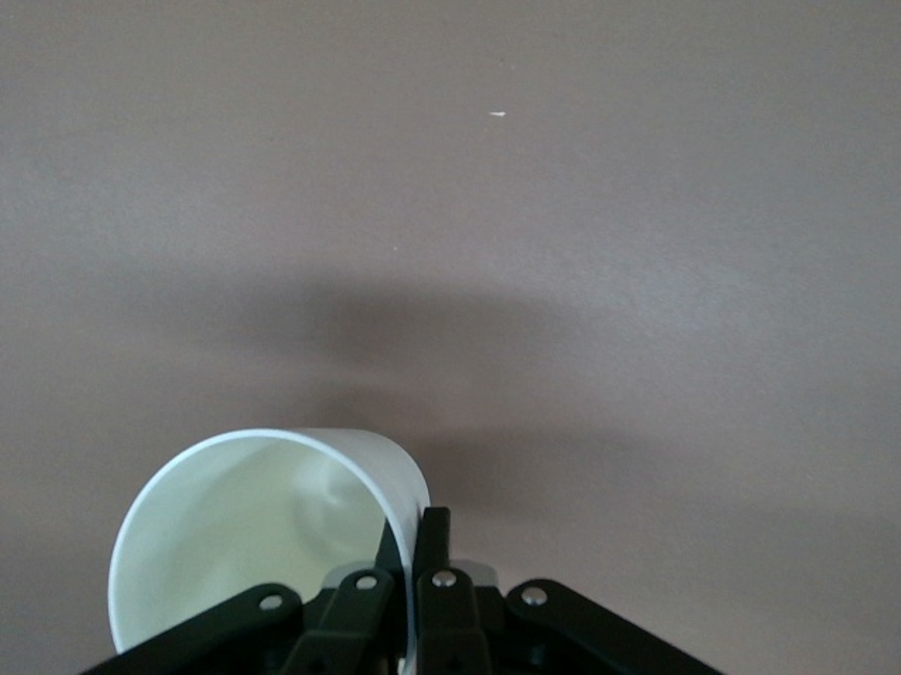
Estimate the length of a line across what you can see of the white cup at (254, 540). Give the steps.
Real size ≈ 7.3 cm
Endpoints: (119, 535), (413, 548)
Size in the image = √((413 - 119)² + (548 - 535)²) = 294 px
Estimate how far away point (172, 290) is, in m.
0.256
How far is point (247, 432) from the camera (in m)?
0.139
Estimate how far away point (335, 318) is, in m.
0.246
